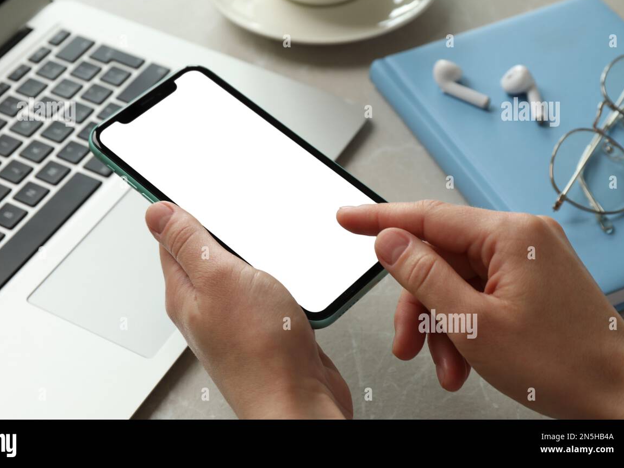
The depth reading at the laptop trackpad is 0.447m.
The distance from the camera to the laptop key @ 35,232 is 0.464m.
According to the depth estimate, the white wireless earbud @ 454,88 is 0.508m from the camera.
